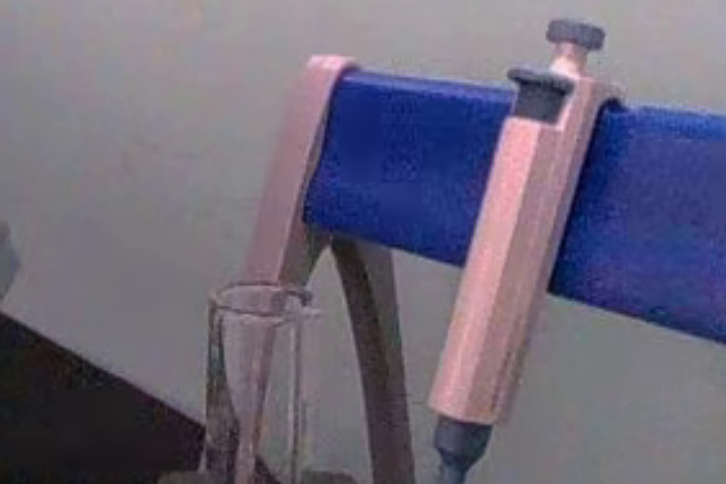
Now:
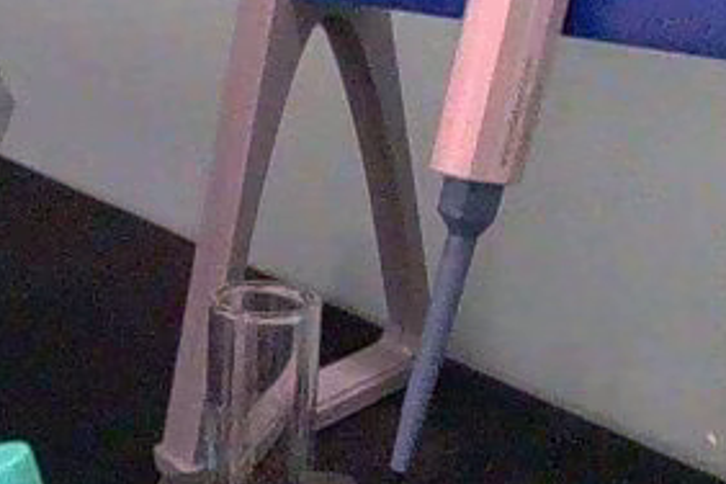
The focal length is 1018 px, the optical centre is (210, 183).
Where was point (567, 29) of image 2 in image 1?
[551, 288]
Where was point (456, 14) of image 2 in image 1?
[454, 263]
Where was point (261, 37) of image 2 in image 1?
[275, 259]
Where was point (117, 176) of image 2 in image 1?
[116, 346]
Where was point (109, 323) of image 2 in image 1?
out of view
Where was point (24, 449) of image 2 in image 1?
out of view
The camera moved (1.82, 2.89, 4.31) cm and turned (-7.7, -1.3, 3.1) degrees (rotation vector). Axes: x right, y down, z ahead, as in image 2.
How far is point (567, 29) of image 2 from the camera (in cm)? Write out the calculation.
Match in image 1: (551, 288)
Lens distortion: small
With the camera's turn undone = (551, 288) rotated by (7.7, 1.3, -3.1) degrees = (577, 132)
Parallax in y = 132 - 29 = 103 px
Pixels from centre = 132 - 183 = -51 px
Depth = (focal length * move down - pixels from centre * move ahead) / parallax = (1018 * 2.89 - (-51) * 4.31) / 103 = (2942.02 - (-219.81)) / 103 = 3161.83 / 103 = 30.7 cm
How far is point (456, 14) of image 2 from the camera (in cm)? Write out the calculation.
Match in image 1: (454, 263)
Lens distortion: small
With the camera's turn undone = (454, 263) rotated by (7.7, 1.3, -3.1) degrees = (479, 112)
Parallax in y = 112 - 14 = 98 px
Pixels from centre = 112 - 183 = -71 px
Depth = (focal length * move down - pixels from centre * move ahead) / parallax = (1018 * 2.89 - (-71) * 4.31) / 98 = (2942.02 - (-306.01)) / 98 = 3248.03 / 98 = 33.1 cm
